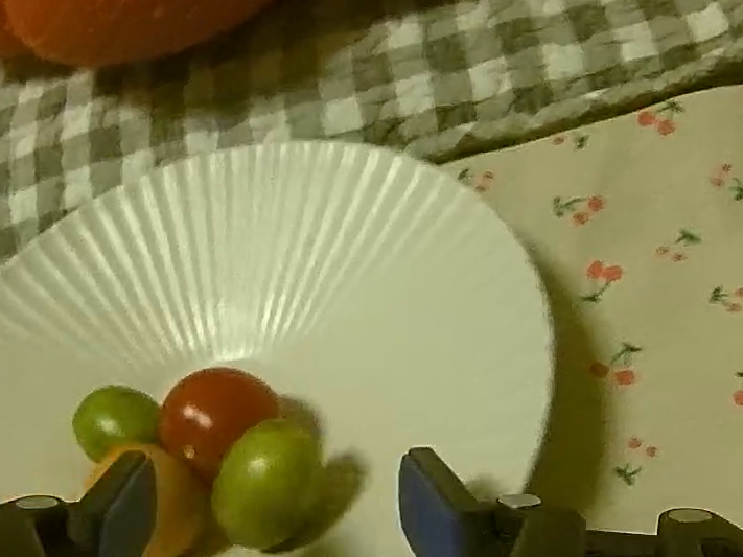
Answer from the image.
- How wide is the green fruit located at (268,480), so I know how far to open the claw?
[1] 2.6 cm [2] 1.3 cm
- 1
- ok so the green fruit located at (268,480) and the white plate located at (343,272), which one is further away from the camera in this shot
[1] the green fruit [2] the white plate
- 2
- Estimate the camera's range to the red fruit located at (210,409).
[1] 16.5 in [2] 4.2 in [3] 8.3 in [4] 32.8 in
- 3
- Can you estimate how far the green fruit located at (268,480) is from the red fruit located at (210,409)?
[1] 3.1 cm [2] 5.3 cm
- 1
